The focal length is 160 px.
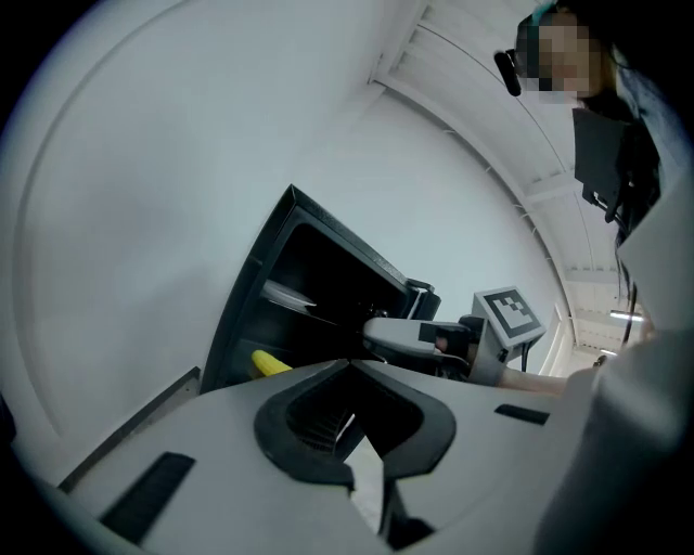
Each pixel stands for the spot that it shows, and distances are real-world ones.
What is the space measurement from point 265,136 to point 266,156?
100mm

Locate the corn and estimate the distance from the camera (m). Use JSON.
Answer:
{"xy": [269, 362], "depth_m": 0.372}

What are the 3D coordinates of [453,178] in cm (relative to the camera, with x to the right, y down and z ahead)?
(90.5, -84.7, 112.3)

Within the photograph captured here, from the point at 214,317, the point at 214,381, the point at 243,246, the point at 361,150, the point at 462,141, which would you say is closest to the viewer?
the point at 214,381

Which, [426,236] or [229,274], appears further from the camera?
[426,236]

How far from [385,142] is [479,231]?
108.2 centimetres

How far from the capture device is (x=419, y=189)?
105.3 cm

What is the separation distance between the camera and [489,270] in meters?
1.220

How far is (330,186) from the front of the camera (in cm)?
92.5

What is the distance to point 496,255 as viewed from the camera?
123.7cm

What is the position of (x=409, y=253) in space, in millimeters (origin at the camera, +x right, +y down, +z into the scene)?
(413, -164, 1046)

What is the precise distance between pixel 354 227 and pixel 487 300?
0.900 m

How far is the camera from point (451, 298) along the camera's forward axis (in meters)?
1.132

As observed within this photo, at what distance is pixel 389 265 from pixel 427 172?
1.209 m

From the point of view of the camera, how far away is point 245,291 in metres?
0.189

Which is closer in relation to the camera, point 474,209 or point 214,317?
point 214,317

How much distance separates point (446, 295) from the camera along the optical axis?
44.14 inches

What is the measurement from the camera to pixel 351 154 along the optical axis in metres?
0.947
